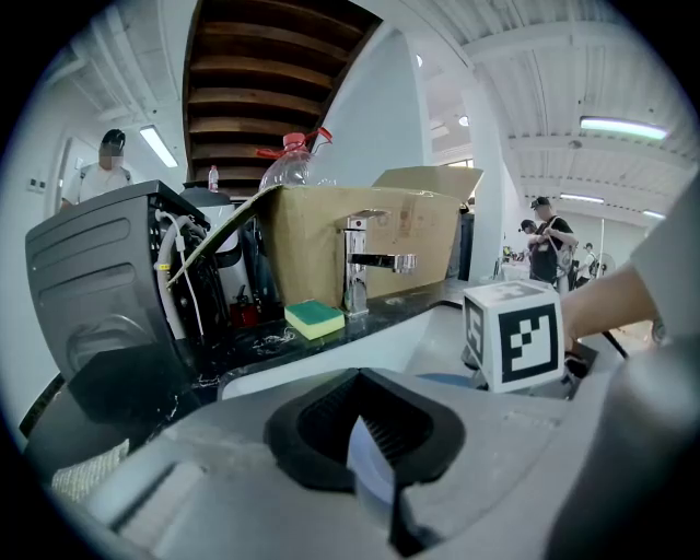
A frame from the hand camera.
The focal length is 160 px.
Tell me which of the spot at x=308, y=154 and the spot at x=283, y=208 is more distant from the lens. Of the pair the spot at x=308, y=154 and the spot at x=283, y=208, the one farther out is the spot at x=308, y=154.
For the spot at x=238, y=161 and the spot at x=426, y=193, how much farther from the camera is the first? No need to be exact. The depth gap between the spot at x=426, y=193 and the farther spot at x=238, y=161 is 919 millimetres.
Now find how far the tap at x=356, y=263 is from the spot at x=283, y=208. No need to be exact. Measured point to point, the spot at x=283, y=208 and the tap at x=356, y=263 are 158 millimetres apart.
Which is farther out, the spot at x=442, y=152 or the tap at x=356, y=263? Ranking the spot at x=442, y=152 and the tap at x=356, y=263 by depth, the farther comes out as the spot at x=442, y=152.
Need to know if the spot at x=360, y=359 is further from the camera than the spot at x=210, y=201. No.
